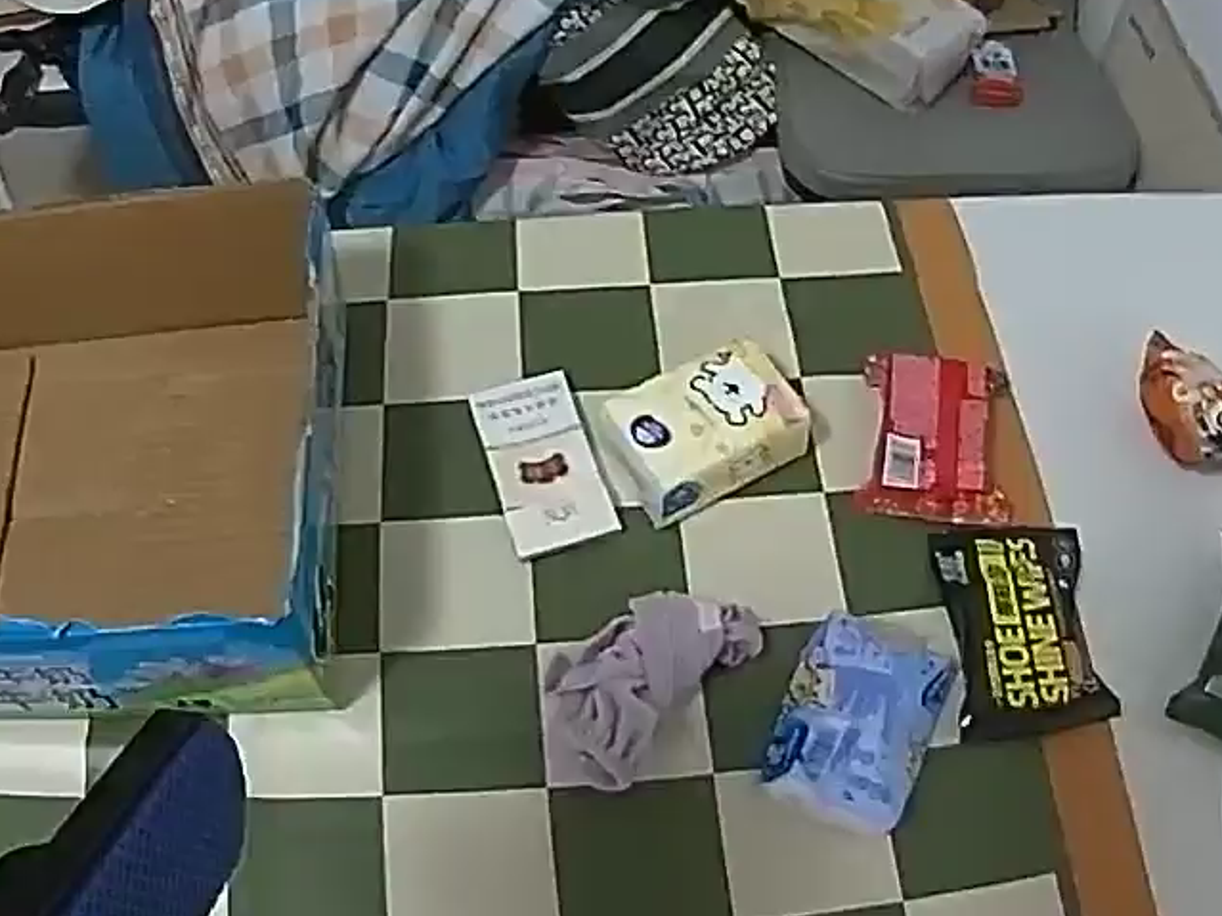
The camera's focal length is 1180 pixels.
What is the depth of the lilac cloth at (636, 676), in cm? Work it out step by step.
Actual span ≈ 11.5 cm
Edge pixels: (547, 769), (710, 601)
Span in the image = √((710 - 547)² + (769 - 601)²) = 234 px
Depth = focal length · actual span / span in the image = 1180 · 11.5 / 234 = 58.0 cm
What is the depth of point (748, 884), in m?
0.515
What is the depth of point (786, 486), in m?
0.642
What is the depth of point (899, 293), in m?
0.726
